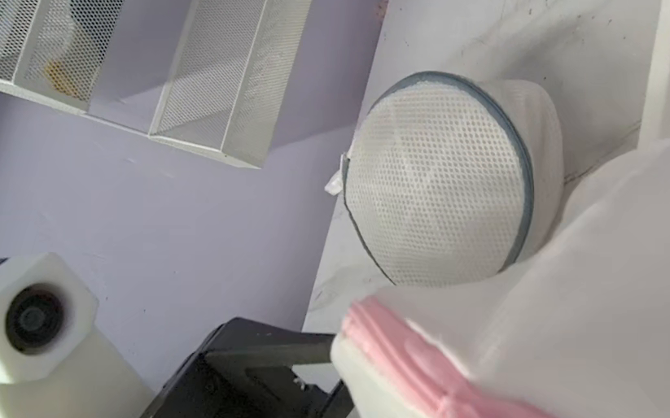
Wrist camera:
Question: How far away does point (331, 239) sit from the point where this was shot?
(a) 0.740 meters (b) 1.524 meters (c) 0.359 meters (d) 3.137 meters
Answer: (a)

Question: How far away does point (444, 89) sit from the point where this was shot?
(a) 0.760 meters (b) 0.380 meters (c) 3.035 meters (d) 1.518 meters
Answer: (b)

Question: How far away does point (396, 4) sit from the point where this was shot?
(a) 1.036 meters (b) 0.739 meters (c) 1.452 meters
Answer: (b)

Question: How far away does point (96, 206) sit from the point where this was shot?
(a) 0.683 meters (b) 1.487 meters
Answer: (a)

